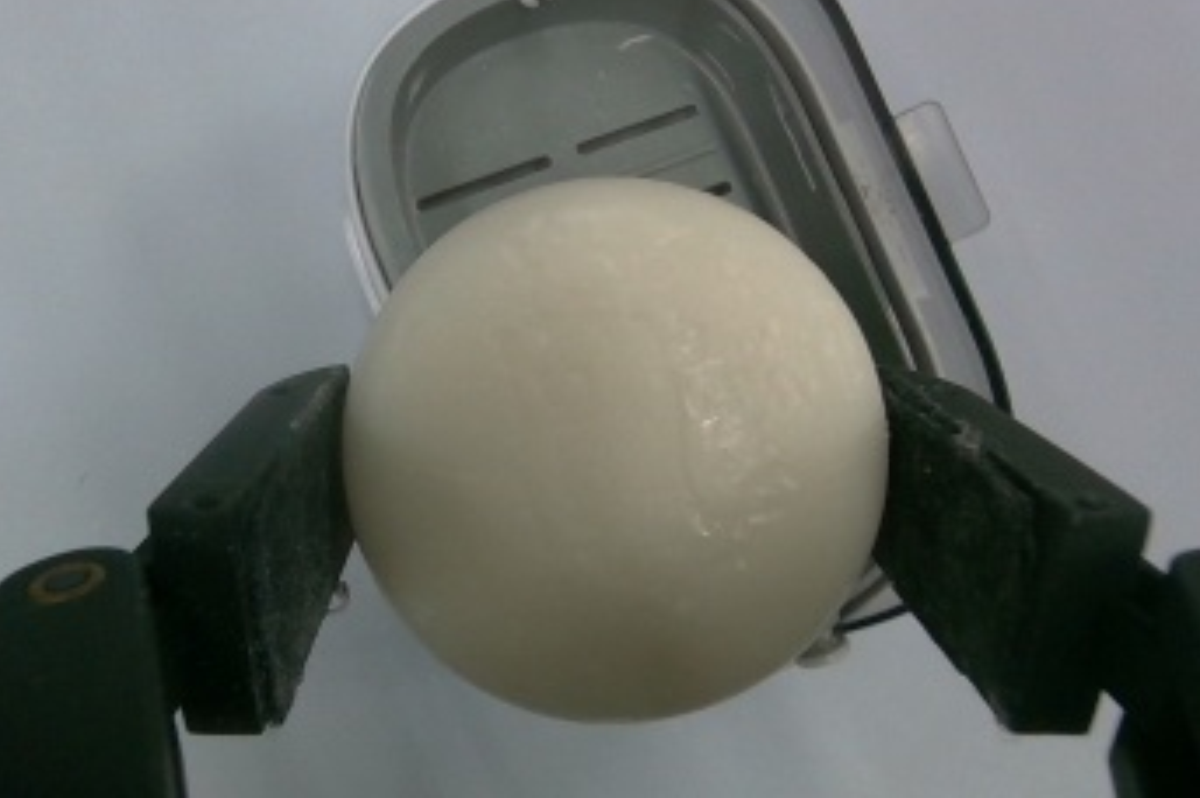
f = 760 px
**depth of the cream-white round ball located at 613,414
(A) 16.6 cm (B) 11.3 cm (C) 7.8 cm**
C

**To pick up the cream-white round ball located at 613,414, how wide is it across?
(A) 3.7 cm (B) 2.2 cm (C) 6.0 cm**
C

